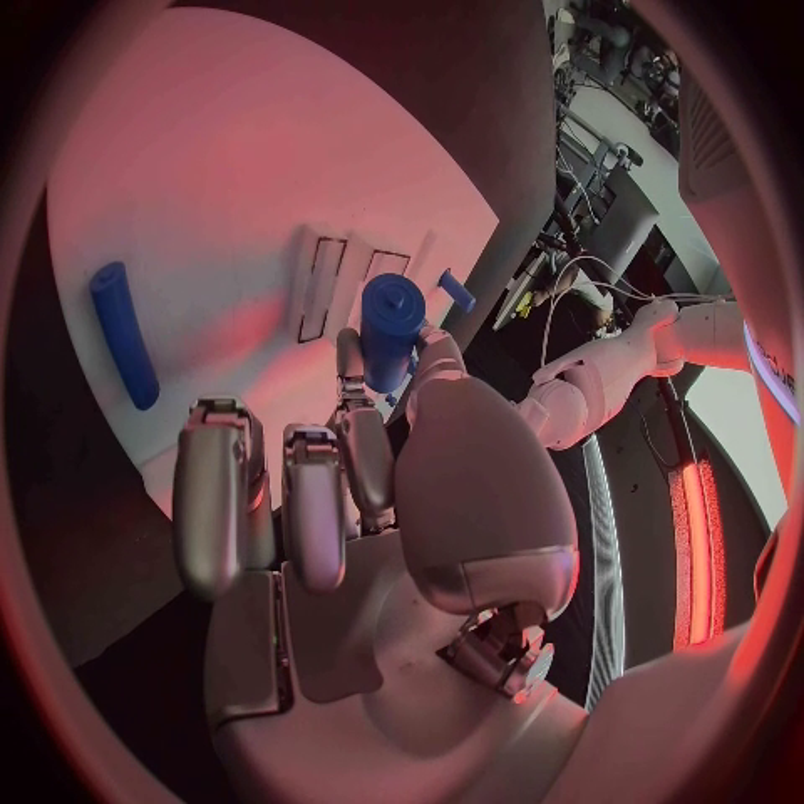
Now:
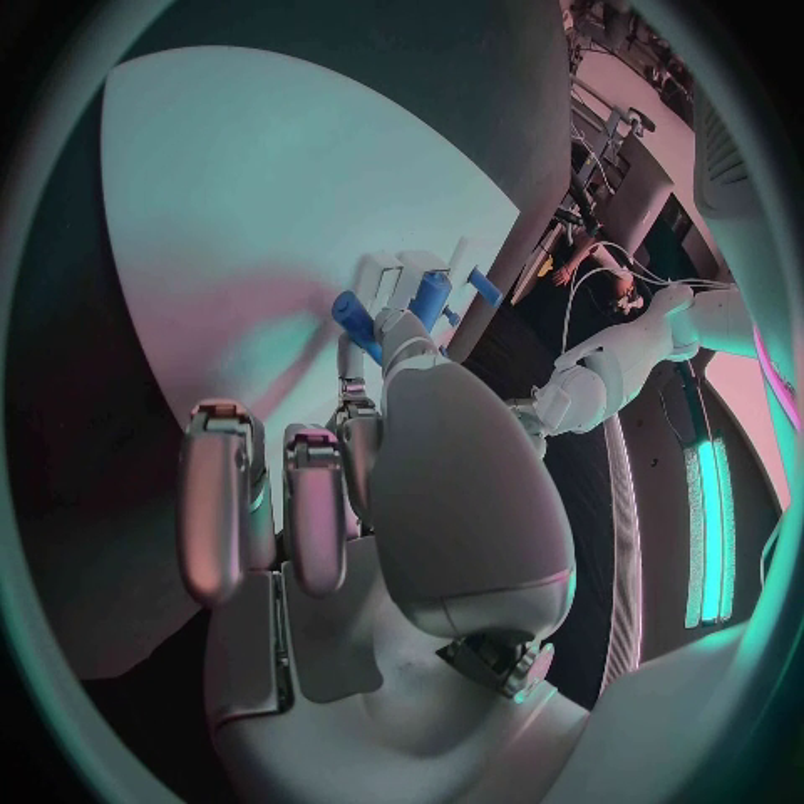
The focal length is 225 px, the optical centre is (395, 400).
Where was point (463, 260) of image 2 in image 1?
[430, 257]
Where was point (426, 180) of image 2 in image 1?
[381, 150]
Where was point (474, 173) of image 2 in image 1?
[442, 158]
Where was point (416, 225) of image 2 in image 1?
[370, 200]
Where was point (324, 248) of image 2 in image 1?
[255, 206]
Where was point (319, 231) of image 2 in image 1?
[248, 186]
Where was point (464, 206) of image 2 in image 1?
[431, 194]
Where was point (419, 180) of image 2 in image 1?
[372, 148]
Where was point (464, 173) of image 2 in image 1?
[430, 154]
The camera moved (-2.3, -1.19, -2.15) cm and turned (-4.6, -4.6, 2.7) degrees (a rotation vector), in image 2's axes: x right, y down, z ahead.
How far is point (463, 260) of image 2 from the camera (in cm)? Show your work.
Match in image 1: (430, 257)
Lens distortion: too large to triangulate
Estimated depth ~ 19.6 cm
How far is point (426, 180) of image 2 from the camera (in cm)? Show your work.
Match in image 1: (381, 150)
Lens distortion: too large to triangulate
Estimated depth ~ 10.3 cm
